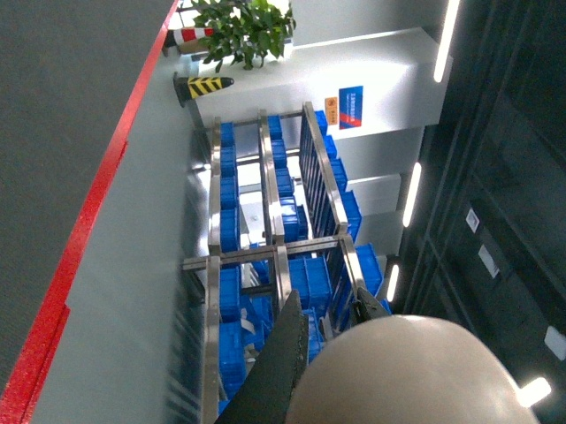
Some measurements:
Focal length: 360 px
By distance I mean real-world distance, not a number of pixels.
Between pixel (340, 364) and pixel (30, 38), the distance is forty-one centimetres.
From where the picture was taken, pixel (30, 38) is about thirty-three centimetres away.
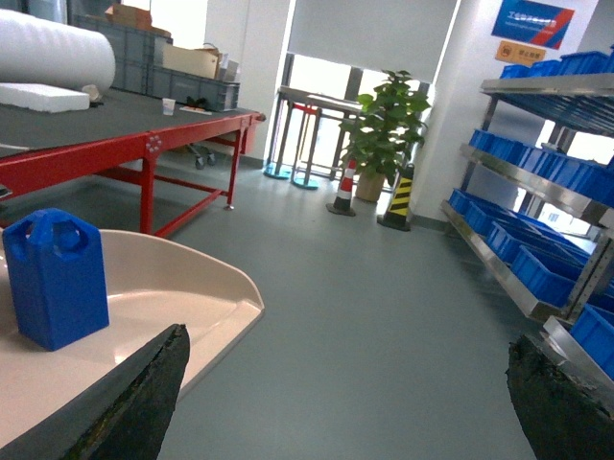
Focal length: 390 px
Between pixel (519, 342) and pixel (66, 351), the distance is twenty-nine centimetres.
From where the picture was taken, pixel (133, 245) is about thirty-five centimetres away.
